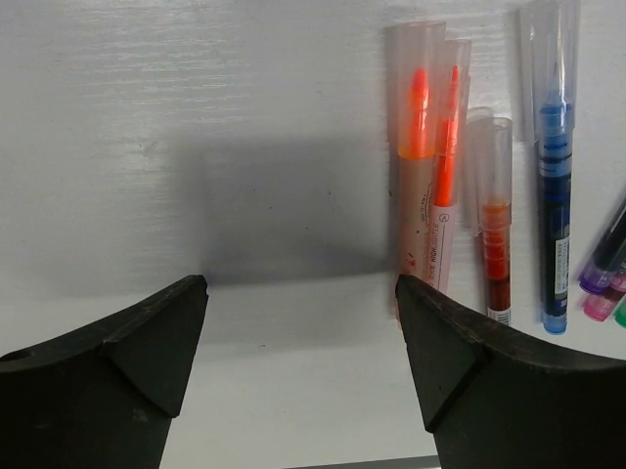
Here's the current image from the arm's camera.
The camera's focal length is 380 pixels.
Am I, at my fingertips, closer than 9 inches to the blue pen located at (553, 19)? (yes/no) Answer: yes
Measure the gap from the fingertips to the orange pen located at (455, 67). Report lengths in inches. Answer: approximately 3.6 inches
